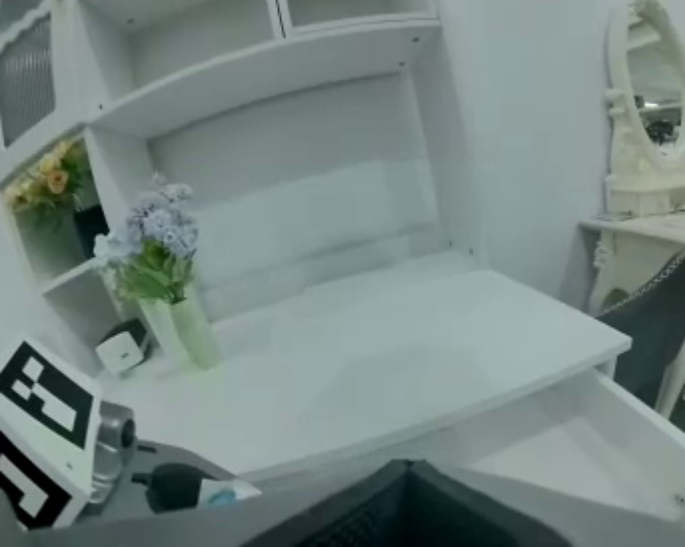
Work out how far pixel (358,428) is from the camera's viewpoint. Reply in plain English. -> From the viewpoint of this photo, pixel (358,428) is 27.4 centimeters away.
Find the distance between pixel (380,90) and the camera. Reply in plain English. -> Pixel (380,90) appears at a camera distance of 73.4 centimeters.
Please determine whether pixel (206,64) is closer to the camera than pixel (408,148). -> Yes.
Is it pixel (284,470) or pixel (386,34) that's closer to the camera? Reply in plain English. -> The nearer to the camera, of pixel (284,470) and pixel (386,34), is pixel (284,470).
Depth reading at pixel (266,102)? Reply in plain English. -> The distance between the camera and pixel (266,102) comes out to 73.4 centimeters.
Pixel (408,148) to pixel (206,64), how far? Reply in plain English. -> The distance of pixel (408,148) from pixel (206,64) is about 50.5 centimeters.
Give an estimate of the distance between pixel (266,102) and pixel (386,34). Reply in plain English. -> Pixel (266,102) and pixel (386,34) sit about 34.8 centimeters from each other.
